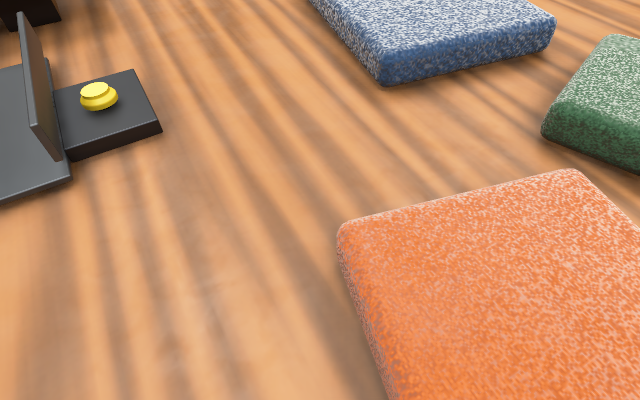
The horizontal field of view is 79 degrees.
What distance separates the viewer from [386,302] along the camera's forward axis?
252mm

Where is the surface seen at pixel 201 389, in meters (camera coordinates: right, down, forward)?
(-0.081, 0.130, 0.268)

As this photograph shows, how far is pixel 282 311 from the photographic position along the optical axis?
0.303 meters

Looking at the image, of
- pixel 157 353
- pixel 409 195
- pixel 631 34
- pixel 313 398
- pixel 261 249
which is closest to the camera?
pixel 313 398

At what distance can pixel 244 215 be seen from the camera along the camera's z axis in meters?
0.369

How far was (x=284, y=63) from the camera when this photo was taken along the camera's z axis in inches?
21.66

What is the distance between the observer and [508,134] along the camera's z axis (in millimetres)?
434

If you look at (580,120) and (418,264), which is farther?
(580,120)

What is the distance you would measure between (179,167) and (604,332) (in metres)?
0.384

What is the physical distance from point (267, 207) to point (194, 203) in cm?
7.2

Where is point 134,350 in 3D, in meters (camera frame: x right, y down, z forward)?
(-0.136, 0.110, 0.287)

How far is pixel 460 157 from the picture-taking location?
41.2 cm

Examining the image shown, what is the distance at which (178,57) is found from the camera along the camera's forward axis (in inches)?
22.46

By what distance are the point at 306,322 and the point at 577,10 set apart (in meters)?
0.673

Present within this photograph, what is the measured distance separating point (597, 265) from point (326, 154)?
0.257 m

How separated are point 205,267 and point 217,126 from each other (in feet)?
0.635

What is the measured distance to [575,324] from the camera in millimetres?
239

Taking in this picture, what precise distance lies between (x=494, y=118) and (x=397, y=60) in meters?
0.132

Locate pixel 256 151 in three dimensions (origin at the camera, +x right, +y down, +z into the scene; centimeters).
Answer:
(-7.0, -5.3, 42.8)

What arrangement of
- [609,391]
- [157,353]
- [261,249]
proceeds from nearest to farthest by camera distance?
[609,391] → [157,353] → [261,249]

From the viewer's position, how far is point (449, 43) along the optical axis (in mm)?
480

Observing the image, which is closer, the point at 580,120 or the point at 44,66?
the point at 580,120

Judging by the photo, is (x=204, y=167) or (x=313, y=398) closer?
(x=313, y=398)
